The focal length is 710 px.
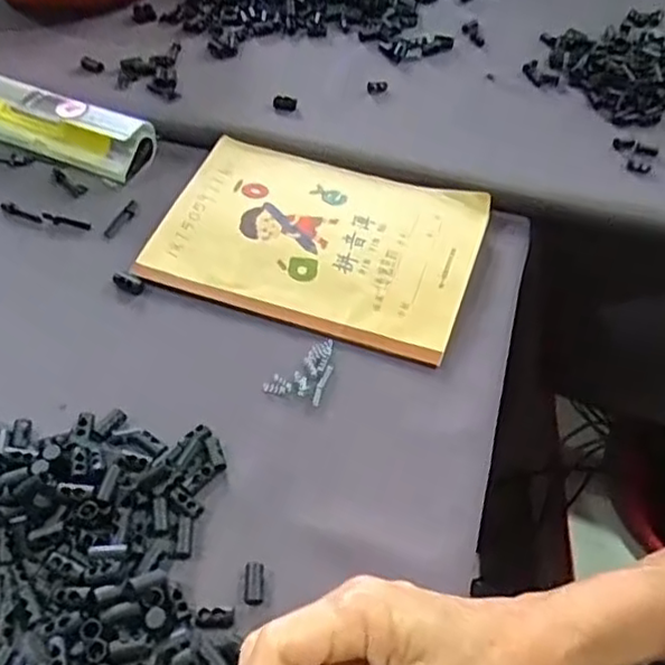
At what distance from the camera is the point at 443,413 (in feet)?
1.31

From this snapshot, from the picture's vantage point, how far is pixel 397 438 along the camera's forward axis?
38.9 centimetres

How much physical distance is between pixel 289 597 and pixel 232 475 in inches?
2.84

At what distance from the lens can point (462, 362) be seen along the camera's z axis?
0.42 meters

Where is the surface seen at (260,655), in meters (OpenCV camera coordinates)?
(-0.027, 0.120, 0.263)

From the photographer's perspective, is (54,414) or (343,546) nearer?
(343,546)

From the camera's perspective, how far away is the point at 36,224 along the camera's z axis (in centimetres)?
49.9

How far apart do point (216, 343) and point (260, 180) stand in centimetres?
14.5

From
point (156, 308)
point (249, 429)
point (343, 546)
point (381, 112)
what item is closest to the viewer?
point (343, 546)

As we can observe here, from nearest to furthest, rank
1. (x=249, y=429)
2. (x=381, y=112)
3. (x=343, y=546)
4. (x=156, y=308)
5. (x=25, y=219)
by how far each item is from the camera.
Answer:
(x=343, y=546) → (x=249, y=429) → (x=156, y=308) → (x=25, y=219) → (x=381, y=112)

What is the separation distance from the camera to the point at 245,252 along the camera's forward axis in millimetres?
471

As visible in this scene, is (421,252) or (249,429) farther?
(421,252)

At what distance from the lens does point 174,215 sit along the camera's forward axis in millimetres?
486

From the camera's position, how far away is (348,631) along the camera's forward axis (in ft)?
0.86

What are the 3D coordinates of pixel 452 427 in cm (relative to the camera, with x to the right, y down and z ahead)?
(6.7, 5.3, 39.2)

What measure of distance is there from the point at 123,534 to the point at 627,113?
1.584 feet

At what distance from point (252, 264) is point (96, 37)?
0.31 metres

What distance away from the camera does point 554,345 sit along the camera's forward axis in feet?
2.16

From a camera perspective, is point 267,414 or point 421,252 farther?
point 421,252

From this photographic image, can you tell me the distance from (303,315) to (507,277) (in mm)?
139

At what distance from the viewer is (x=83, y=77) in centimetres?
58.4

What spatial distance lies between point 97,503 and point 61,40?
1.459 ft

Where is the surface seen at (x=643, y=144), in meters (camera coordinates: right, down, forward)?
(0.236, -0.143, 0.537)
